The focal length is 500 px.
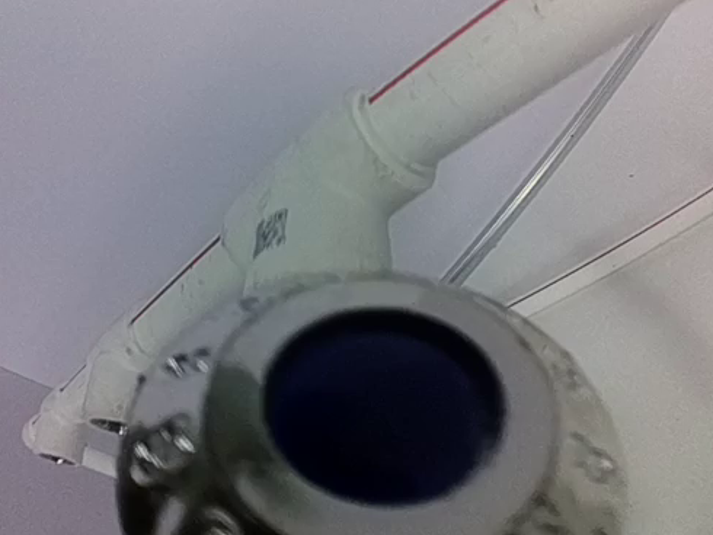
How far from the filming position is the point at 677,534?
308 mm

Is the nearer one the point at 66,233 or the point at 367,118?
the point at 367,118

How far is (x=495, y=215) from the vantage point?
63.4cm

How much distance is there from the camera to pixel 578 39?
83 millimetres

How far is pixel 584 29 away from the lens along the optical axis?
0.081m

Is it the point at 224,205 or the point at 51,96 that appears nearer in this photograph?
the point at 51,96

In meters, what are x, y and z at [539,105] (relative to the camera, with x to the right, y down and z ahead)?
(0.230, -0.201, 0.571)

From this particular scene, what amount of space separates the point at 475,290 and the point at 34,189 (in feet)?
1.731

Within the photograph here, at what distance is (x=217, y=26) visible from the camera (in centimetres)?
42.6

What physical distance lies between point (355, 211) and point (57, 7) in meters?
0.440

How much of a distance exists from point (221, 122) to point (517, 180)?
38.1cm

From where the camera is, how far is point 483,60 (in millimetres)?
92

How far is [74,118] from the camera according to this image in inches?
16.87

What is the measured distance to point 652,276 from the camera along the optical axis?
42.4 centimetres

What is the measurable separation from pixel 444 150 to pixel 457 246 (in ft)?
1.831

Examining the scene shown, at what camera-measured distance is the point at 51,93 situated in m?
0.406

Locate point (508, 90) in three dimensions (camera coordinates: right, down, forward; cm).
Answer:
(3.2, -3.6, 9.5)

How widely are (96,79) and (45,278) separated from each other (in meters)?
0.248

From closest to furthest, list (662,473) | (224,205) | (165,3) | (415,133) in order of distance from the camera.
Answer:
1. (415,133)
2. (662,473)
3. (165,3)
4. (224,205)

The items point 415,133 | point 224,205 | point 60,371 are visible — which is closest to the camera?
point 415,133

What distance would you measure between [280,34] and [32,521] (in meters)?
0.611

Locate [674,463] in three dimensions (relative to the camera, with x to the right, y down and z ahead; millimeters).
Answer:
(266, 169, 338)
